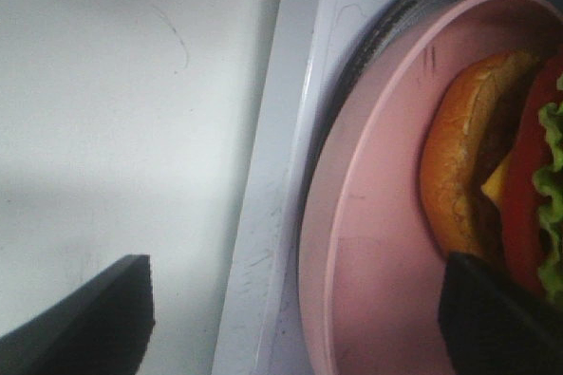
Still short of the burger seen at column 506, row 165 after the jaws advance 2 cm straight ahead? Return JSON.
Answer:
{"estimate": true}
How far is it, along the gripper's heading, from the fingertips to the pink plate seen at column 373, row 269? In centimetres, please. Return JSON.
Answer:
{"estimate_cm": 6.7}
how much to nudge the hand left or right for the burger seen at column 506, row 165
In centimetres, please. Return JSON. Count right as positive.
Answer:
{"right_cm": 7.5}
